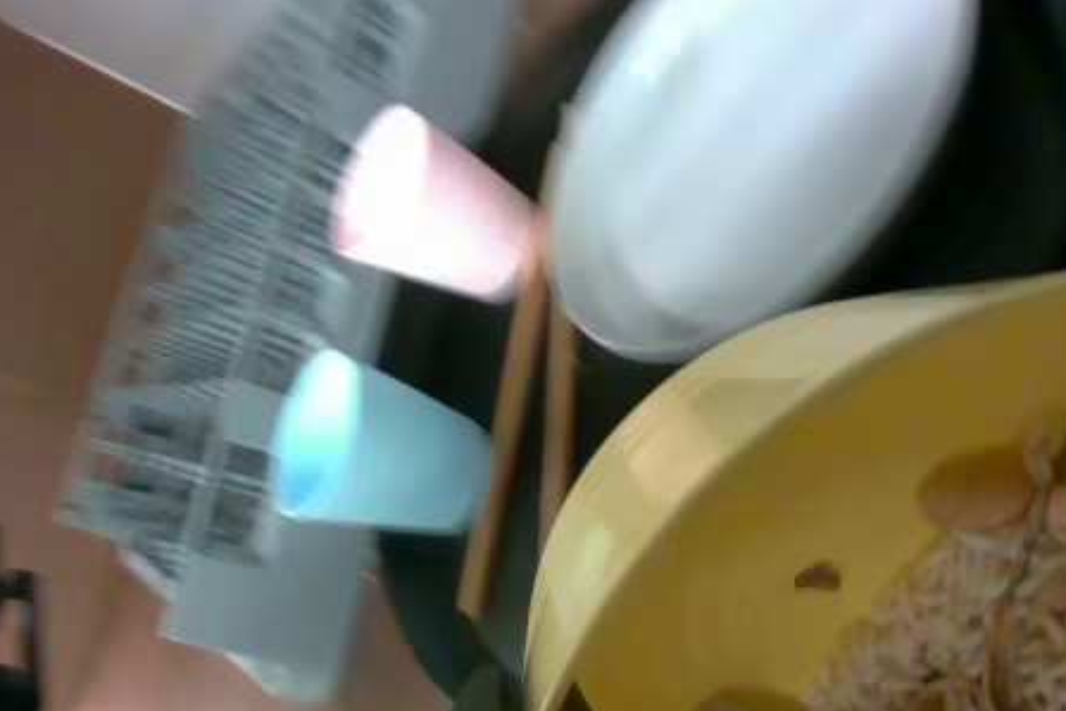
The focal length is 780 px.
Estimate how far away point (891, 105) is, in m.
0.254
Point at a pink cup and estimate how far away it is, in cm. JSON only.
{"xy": [429, 215], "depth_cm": 35.5}
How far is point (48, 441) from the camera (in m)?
0.952
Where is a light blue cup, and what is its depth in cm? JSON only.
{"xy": [381, 457], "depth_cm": 33.0}
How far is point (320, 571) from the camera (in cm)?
44.4
